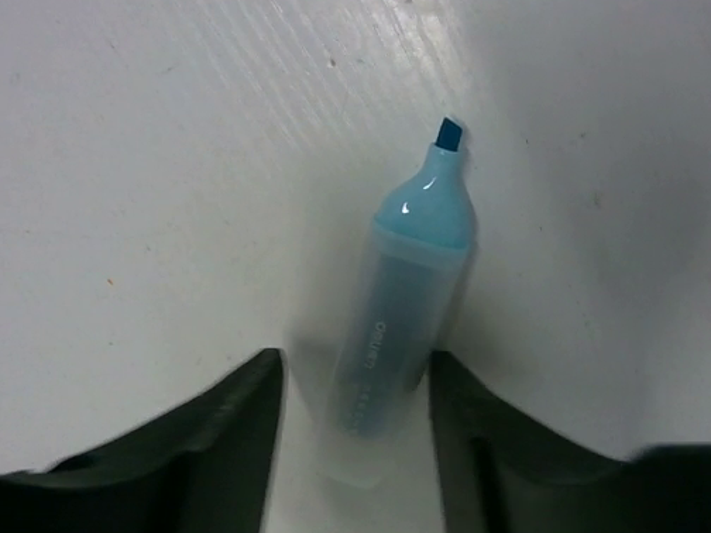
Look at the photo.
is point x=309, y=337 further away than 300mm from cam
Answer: Nope
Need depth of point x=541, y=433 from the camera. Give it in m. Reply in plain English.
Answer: The range from the camera to point x=541, y=433 is 0.086m.
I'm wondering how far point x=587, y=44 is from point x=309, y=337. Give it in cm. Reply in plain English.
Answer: The estimated distance from point x=587, y=44 to point x=309, y=337 is 10.0cm.
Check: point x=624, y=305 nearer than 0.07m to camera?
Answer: Nope
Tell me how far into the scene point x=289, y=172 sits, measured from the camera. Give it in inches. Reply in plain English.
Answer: The estimated depth of point x=289, y=172 from the camera is 5.5in.
